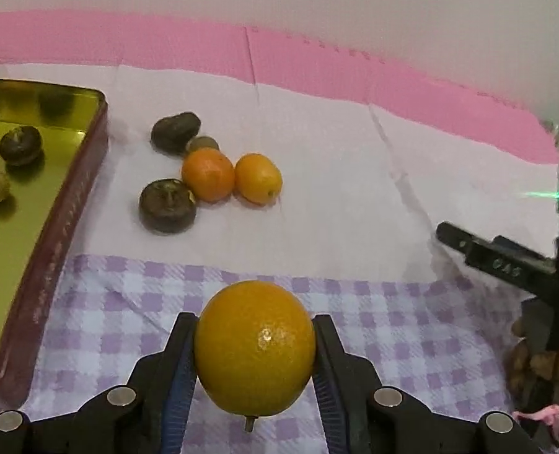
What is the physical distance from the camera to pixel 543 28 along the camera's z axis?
509 millimetres

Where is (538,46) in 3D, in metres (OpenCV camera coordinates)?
(0.494, -0.335, 0.543)

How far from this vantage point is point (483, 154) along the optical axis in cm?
48.2

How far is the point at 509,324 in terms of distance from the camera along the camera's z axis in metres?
0.310

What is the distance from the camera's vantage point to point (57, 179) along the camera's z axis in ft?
0.860

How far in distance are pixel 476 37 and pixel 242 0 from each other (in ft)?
1.288

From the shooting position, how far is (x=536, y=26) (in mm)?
508

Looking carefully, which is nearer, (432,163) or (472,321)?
(472,321)

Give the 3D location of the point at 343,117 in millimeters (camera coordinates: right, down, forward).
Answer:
(73, -123, 418)

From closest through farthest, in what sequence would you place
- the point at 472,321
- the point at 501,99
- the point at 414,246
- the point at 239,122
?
the point at 472,321, the point at 414,246, the point at 239,122, the point at 501,99

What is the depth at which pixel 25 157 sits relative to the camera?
249 millimetres

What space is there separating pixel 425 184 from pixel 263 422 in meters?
0.295

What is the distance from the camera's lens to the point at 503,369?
27.6cm

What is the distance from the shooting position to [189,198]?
267mm

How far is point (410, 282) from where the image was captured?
0.306 metres

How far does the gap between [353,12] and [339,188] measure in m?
0.321

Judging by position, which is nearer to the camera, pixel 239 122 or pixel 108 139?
pixel 108 139

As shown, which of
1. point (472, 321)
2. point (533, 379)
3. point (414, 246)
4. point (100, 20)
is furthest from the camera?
point (100, 20)

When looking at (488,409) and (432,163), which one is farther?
(432,163)

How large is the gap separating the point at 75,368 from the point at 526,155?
0.664 metres

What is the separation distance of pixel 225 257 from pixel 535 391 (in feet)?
0.887

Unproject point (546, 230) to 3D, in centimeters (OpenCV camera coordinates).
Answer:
(36.4, 0.5, 42.9)

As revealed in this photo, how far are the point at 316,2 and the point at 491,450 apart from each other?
555mm
